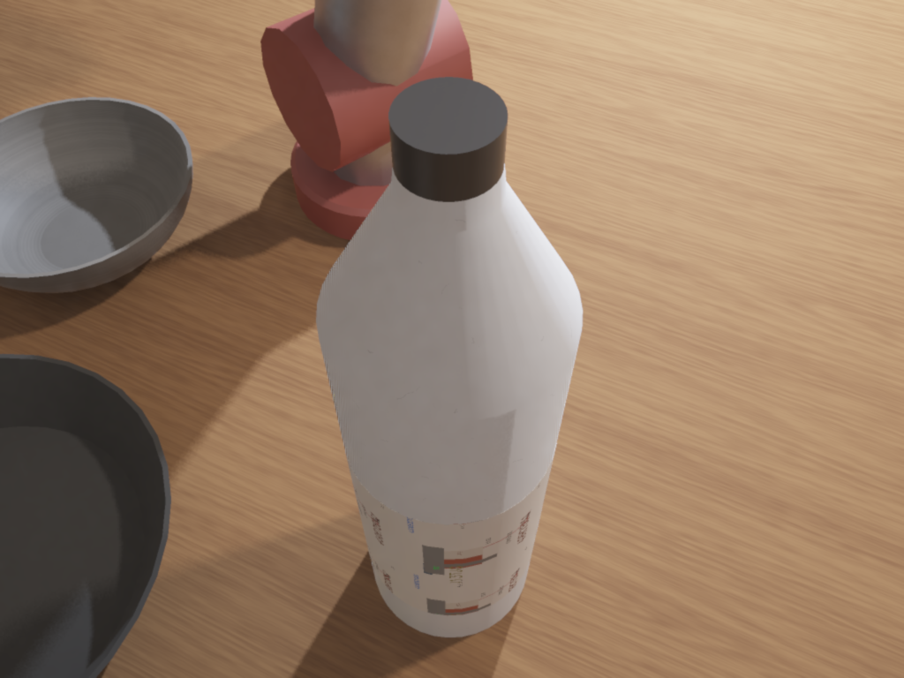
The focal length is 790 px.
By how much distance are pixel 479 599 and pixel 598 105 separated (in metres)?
0.463

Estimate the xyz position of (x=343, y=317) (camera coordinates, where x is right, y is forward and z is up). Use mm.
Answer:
(-33, 240, 7)

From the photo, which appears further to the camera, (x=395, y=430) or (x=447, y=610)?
(x=447, y=610)

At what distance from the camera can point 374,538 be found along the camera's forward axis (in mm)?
353

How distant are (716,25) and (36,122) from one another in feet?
1.980

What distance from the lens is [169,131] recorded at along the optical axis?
0.588 meters

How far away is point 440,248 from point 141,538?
1.079 feet

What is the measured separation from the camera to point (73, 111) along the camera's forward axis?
60.2cm

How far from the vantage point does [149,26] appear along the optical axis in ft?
2.478

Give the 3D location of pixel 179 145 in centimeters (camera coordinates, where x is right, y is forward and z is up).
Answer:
(-20.1, 58.3, 14.3)

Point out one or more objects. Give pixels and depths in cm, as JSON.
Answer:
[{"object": "bottle", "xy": [449, 364], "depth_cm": 22.8}]

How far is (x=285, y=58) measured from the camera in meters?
0.505

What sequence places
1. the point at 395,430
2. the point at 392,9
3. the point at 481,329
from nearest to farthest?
the point at 481,329 < the point at 395,430 < the point at 392,9

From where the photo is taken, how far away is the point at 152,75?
0.711 metres

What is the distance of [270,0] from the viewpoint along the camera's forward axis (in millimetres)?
780

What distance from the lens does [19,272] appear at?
0.560m

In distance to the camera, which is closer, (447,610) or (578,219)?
(447,610)

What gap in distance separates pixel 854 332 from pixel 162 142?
51.9 cm
